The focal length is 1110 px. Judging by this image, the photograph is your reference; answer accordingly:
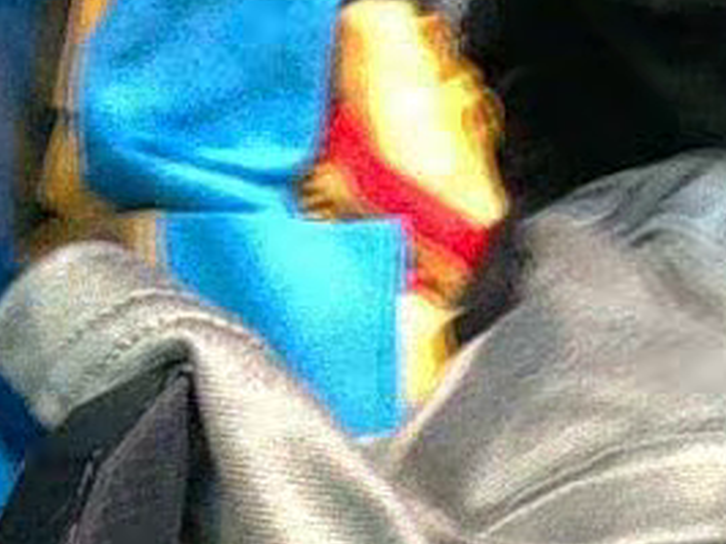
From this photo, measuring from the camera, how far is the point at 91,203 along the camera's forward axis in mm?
219

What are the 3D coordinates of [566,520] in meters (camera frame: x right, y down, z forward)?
(0.021, 0.026, 0.114)

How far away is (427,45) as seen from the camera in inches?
8.60

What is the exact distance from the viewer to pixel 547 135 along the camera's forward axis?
23.3 cm

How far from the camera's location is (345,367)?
18.4cm

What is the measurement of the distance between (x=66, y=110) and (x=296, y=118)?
0.190 feet

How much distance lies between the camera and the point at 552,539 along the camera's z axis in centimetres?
11.3

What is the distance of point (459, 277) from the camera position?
20.2cm

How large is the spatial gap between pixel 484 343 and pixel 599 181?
0.08 metres

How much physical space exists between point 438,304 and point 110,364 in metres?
0.09

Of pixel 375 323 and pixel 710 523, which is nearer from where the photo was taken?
pixel 710 523

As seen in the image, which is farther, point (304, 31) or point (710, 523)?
point (304, 31)

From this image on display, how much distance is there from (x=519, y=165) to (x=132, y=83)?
0.263 feet

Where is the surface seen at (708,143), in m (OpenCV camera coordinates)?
(0.067, -0.025, 0.212)

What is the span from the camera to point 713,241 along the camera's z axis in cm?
18.5

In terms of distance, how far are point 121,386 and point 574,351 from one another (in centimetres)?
6.2

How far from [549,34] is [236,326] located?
120mm

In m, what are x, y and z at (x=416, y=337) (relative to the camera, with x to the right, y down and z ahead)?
(0.009, 0.011, 0.191)

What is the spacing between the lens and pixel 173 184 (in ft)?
0.67

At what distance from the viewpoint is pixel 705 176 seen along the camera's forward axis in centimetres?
20.3
